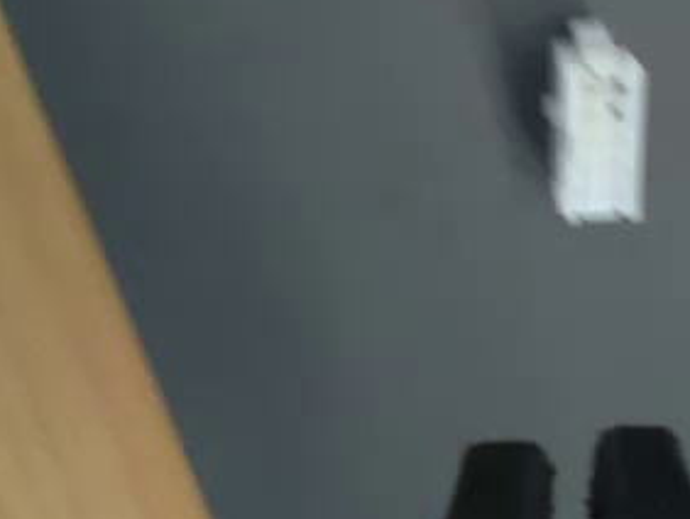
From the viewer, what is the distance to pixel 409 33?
9.36 inches

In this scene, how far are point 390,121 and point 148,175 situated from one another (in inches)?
1.59

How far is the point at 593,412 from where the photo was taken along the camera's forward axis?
0.262 m

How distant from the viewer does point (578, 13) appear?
23.6 centimetres

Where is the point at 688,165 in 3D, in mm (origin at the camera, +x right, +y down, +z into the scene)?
(58, -16, 245)

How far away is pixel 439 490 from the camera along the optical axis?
267 millimetres

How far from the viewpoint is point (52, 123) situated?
244mm

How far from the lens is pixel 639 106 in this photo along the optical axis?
24.1cm

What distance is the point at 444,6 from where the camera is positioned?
23.6 cm

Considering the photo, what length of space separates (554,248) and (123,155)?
7.3 centimetres

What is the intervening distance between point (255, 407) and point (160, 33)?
67 mm

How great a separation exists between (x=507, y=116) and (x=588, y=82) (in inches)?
0.99

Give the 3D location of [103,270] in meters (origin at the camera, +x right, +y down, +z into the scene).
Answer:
(-0.040, 0.002, 0.254)

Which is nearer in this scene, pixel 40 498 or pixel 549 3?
pixel 549 3

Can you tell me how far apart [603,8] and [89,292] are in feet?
0.319

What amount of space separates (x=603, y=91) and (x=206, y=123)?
0.215ft

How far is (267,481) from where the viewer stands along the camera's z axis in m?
0.267

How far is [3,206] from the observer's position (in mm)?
249

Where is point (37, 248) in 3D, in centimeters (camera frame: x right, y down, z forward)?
(-5.0, -0.2, 25.2)
